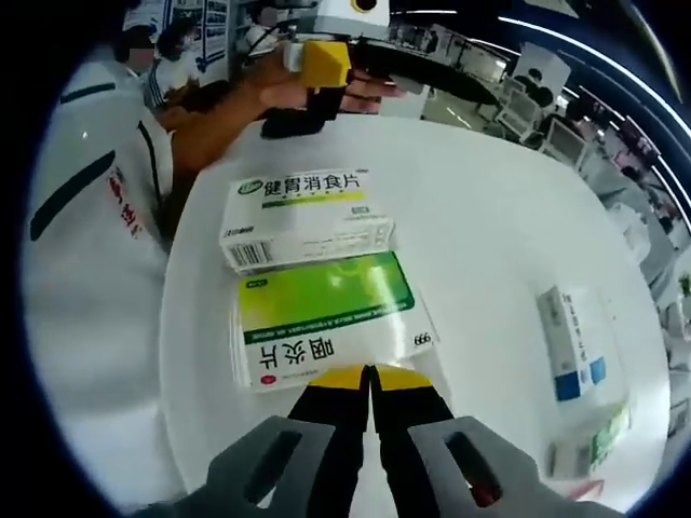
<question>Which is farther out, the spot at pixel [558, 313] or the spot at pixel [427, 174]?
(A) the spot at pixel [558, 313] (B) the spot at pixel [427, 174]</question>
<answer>B</answer>
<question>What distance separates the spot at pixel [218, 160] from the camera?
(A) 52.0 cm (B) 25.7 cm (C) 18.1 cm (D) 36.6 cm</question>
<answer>B</answer>
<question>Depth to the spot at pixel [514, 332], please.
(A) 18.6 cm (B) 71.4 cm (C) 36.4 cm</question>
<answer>A</answer>
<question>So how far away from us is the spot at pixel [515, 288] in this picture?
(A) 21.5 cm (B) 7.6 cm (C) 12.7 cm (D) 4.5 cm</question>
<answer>A</answer>
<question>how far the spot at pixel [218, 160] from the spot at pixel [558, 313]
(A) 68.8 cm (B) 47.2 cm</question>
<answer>B</answer>
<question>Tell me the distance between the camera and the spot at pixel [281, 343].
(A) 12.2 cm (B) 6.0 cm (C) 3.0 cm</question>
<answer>A</answer>
